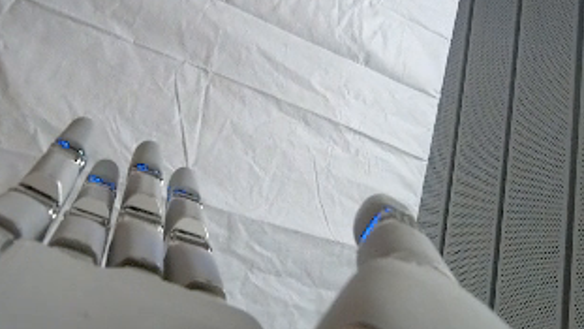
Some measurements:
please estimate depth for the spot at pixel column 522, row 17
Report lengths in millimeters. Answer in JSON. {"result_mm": 1754}
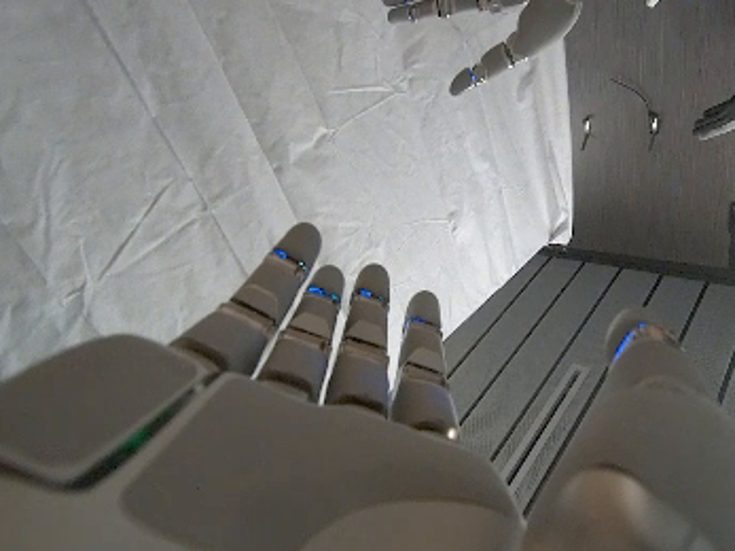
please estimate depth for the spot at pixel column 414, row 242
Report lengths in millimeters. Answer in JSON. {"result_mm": 973}
